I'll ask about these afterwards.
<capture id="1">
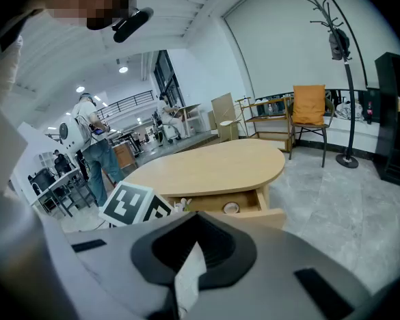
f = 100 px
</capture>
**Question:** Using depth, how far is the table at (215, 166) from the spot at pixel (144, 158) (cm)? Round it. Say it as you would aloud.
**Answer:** two hundred nine centimetres

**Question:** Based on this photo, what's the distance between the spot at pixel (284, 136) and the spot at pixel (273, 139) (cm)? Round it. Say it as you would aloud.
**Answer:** sixteen centimetres

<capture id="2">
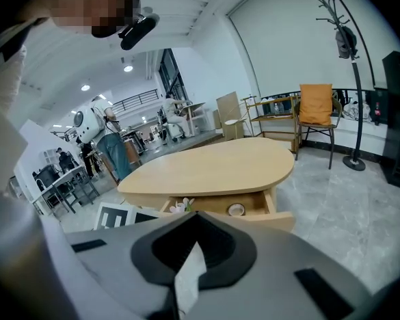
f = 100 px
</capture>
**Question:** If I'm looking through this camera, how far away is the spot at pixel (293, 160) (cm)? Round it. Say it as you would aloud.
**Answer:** twenty-nine centimetres

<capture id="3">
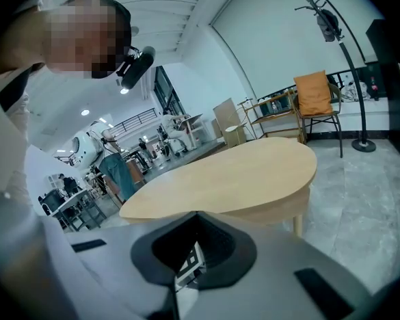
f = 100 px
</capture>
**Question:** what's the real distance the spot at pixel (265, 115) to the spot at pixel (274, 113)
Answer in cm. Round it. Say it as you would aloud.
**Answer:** sixteen centimetres

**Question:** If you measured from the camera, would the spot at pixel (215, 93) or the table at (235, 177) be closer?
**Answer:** the table at (235, 177)

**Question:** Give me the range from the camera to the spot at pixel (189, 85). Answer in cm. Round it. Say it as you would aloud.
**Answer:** two hundred forty-nine centimetres

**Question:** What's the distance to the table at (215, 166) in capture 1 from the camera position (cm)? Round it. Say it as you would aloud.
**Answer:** forty-five centimetres

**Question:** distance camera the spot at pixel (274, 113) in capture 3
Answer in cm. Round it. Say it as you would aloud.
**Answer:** one hundred forty centimetres

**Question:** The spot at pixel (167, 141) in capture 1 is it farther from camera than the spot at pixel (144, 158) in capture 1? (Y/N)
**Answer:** Y

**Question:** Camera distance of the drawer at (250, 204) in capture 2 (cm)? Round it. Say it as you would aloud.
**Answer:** thirty-two centimetres

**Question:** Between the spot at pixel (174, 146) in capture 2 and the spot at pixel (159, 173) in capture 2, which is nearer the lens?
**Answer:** the spot at pixel (159, 173) in capture 2

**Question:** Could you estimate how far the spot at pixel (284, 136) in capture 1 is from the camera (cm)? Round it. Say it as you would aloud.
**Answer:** one hundred twenty-five centimetres

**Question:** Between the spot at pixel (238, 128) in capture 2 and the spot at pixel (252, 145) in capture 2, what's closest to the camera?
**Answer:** the spot at pixel (252, 145) in capture 2

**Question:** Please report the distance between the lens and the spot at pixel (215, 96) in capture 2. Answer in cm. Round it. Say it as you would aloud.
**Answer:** two hundred nineteen centimetres

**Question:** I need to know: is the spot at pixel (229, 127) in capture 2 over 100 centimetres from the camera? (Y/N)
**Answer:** Y

